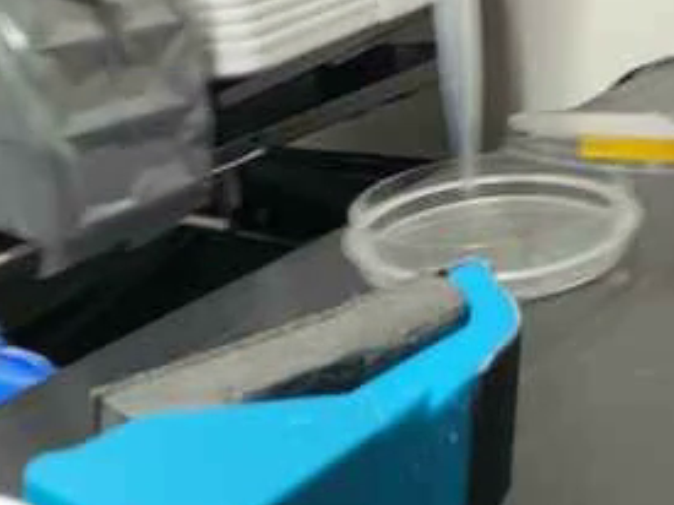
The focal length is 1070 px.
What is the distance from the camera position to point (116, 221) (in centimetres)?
44.9

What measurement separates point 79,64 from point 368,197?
0.134 meters

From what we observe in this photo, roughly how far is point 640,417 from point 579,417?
1.4 cm

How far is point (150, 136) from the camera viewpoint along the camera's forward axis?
45.7cm

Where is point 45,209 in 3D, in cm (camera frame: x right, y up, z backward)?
(-11.5, 1.7, -42.6)

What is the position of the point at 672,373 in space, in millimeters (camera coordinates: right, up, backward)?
(83, -30, -267)

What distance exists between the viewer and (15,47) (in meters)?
0.405

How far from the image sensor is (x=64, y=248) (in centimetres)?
43.0

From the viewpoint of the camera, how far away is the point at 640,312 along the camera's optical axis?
300 millimetres

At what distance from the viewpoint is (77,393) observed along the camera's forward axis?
301 mm

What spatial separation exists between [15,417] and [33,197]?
15.7cm

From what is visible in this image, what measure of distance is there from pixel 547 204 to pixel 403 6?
254 millimetres

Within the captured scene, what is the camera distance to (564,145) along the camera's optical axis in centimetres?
38.2

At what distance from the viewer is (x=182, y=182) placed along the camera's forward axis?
1.560 feet

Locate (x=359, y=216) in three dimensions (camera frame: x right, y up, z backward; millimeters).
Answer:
(8, 12, -367)

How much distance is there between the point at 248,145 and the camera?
21.87 inches
